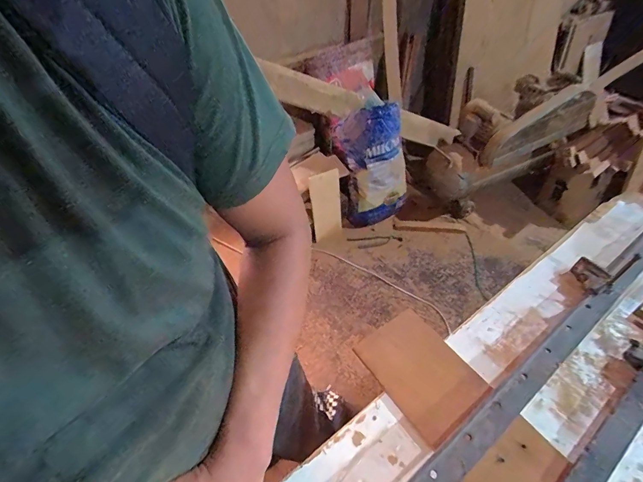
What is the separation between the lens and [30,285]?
0.543ft

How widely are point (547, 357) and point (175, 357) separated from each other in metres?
0.620

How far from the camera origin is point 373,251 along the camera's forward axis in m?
1.889

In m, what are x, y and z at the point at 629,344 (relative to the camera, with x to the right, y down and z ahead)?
(0.562, 0.189, 0.626)

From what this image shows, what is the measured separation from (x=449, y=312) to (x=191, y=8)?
1.590m

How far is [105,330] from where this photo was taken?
0.196m

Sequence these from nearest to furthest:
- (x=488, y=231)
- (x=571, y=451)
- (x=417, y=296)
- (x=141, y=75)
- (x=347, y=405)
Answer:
1. (x=141, y=75)
2. (x=571, y=451)
3. (x=347, y=405)
4. (x=417, y=296)
5. (x=488, y=231)

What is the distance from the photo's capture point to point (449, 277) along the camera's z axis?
1.689 metres

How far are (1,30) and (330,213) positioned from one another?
1.739 metres

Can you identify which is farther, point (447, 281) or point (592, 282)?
point (447, 281)

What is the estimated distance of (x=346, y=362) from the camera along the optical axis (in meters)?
1.431

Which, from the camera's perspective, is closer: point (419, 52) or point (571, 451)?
point (571, 451)

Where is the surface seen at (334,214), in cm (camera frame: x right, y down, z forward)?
(7.1, -14.3, 186.3)

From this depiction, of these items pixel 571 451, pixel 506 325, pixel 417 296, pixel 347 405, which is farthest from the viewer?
pixel 417 296

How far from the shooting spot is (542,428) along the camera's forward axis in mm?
546

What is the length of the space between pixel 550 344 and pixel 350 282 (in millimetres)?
1104

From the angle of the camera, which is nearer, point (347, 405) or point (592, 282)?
point (592, 282)

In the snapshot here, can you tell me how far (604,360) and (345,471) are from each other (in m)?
0.506

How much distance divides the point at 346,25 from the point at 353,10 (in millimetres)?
119

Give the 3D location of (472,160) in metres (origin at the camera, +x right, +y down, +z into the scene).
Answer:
(0.758, -0.406, 1.724)

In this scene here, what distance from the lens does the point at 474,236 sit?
1934 millimetres

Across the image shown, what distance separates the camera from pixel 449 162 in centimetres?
187.9

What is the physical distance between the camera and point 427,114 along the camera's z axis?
6.913ft
